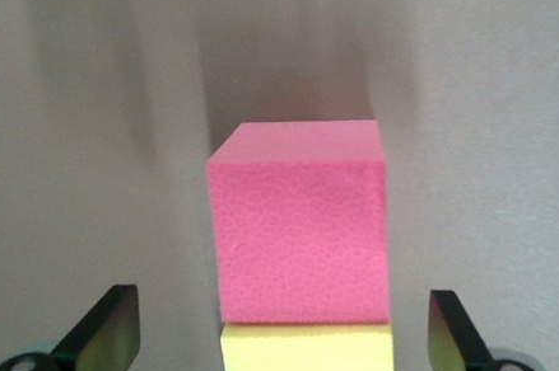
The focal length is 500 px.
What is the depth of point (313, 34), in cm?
20.4
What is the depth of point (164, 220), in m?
0.236
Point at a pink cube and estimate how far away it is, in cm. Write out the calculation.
Location: (296, 186)
Opposite edges: (214, 226), (384, 220)
Size in the image = sqrt((384 - 214)^2 + (226 - 220)^2) = 170 px
Real size: about 5.7 cm
Distance = focal length * real size / size in the image = 500 * 5.7 / 170 = 16.8 cm
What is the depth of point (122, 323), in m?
0.138
